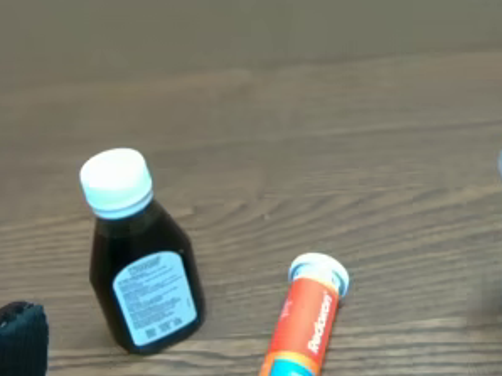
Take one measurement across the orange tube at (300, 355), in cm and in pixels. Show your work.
Real span ≈ 2.6 cm
Opposite edges: (269, 345), (322, 362)
Span in the image = sqrt((322 - 269)^2 + (362 - 345)^2) = 56 px
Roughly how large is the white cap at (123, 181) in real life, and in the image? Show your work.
Real span ≈ 3.0 cm
Opposite edges: (84, 194), (148, 173)
Span in the image = sqrt((148 - 84)^2 + (194 - 173)^2) = 67 px
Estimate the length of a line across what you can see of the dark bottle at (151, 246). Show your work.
Real span ≈ 4.6 cm
Opposite edges: (91, 261), (186, 238)
Span in the image = sqrt((186 - 91)^2 + (261 - 238)^2) = 98 px
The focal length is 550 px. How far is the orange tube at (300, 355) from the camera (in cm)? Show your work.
Distance from the camera = focal length * real span / span in the image = 550 * 2.6 / 56 = 25.5 cm
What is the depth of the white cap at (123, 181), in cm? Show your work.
Distance from the camera = focal length * real span / span in the image = 550 * 3.0 / 67 = 24.6 cm
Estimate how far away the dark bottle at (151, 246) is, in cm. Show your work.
Distance from the camera = focal length * real span / span in the image = 550 * 4.6 / 98 = 25.8 cm
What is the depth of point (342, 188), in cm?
40.9
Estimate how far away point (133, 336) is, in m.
0.283
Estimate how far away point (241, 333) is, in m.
0.302
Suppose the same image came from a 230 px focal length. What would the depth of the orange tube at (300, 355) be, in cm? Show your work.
Distance from the camera = focal length * real span / span in the image = 230 * 2.6 / 56 = 10.7 cm
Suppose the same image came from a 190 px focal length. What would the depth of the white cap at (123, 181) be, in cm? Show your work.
Distance from the camera = focal length * real span / span in the image = 190 * 3.0 / 67 = 8.5 cm
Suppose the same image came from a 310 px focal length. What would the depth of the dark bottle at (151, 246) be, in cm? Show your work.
Distance from the camera = focal length * real span / span in the image = 310 * 4.6 / 98 = 14.6 cm
